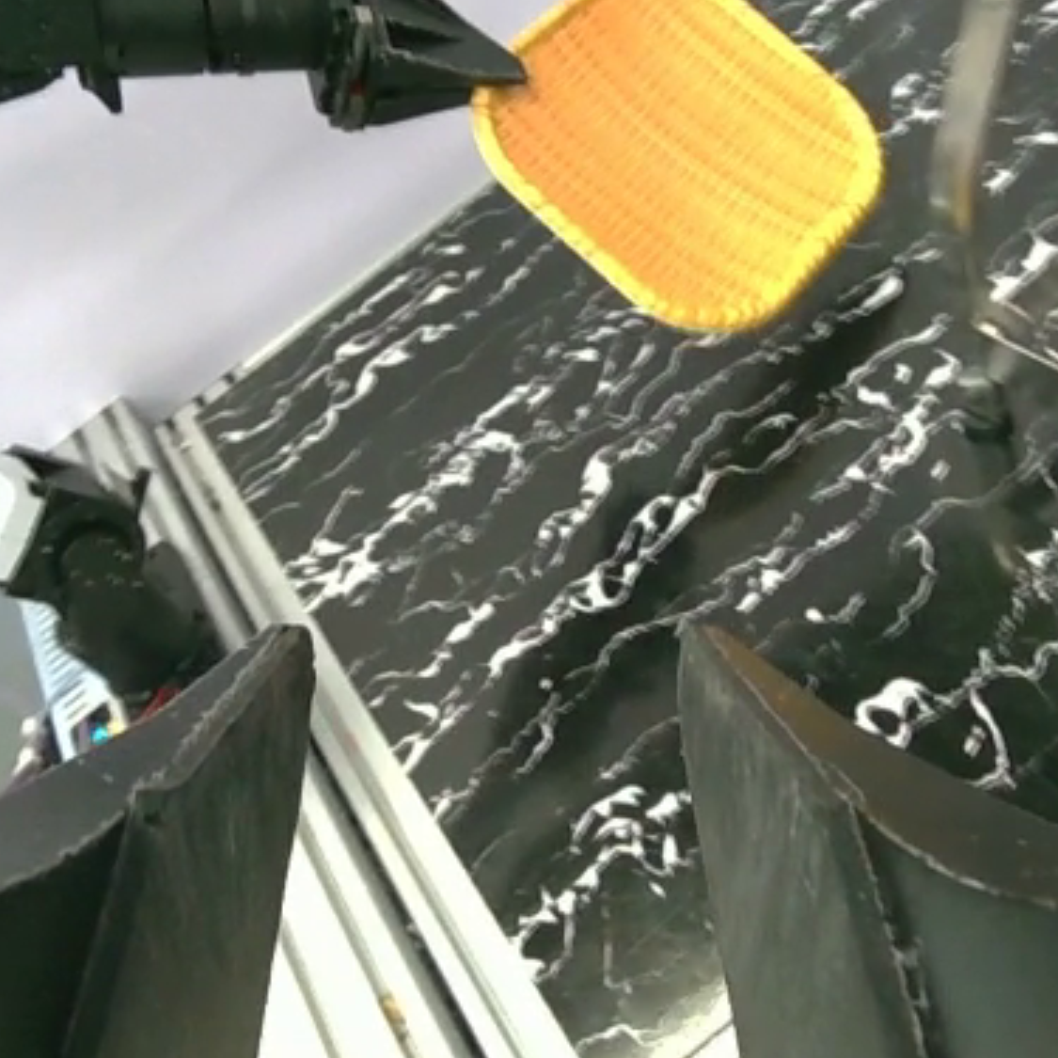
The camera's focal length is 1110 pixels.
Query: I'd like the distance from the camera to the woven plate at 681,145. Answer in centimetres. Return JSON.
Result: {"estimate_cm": 59.1}
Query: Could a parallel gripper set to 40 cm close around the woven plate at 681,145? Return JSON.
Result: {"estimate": true}
